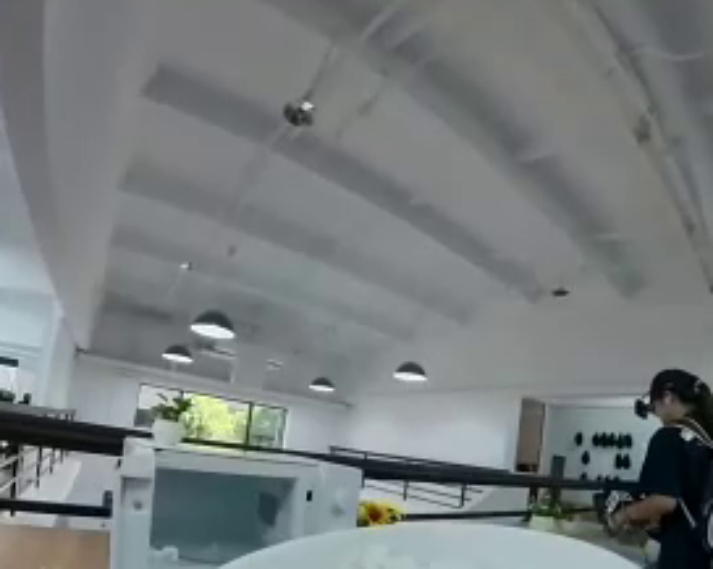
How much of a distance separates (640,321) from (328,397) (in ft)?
17.357

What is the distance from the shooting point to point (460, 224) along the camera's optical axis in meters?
4.596

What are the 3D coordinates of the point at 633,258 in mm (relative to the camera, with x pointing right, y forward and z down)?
(3195, 4183, -511)

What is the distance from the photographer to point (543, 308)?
5.584 metres

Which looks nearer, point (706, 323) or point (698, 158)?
point (698, 158)

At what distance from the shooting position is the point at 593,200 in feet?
11.963

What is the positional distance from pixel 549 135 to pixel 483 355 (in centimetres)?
367.4

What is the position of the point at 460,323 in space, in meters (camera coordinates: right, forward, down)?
(1.659, 6.311, 0.585)

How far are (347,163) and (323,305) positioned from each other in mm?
2580

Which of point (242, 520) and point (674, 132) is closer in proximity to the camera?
point (242, 520)

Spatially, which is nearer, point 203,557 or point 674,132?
point 203,557

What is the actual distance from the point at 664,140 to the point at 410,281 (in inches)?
147.55

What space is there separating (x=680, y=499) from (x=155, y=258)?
5.835 meters

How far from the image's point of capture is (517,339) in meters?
5.668

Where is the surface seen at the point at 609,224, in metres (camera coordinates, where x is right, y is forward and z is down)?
(2.592, 3.847, -0.789)

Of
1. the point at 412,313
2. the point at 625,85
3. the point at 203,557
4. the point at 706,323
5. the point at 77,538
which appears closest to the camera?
the point at 203,557

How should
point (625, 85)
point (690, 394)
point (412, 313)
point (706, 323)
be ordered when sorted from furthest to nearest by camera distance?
point (412, 313)
point (706, 323)
point (625, 85)
point (690, 394)

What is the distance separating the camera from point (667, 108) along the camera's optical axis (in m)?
2.282

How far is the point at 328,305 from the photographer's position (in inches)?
243.30

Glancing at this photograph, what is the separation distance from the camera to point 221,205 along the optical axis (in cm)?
466.1

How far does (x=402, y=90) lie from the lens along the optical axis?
9.406ft

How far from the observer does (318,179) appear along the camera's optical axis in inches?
166.85

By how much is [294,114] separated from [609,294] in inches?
183.05
